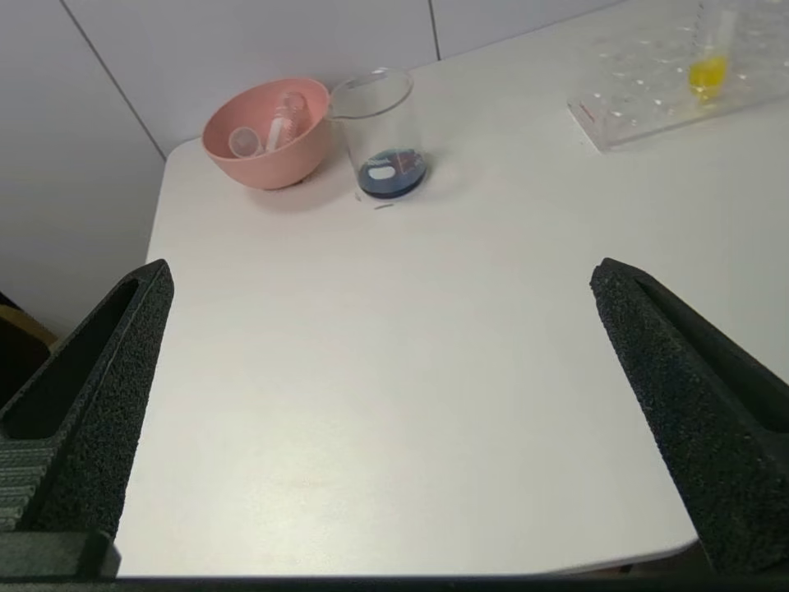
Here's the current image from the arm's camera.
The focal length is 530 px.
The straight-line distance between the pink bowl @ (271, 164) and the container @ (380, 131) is 11.5 cm.
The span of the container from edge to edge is 7.4 cm.
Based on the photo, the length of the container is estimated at 13.2 cm.
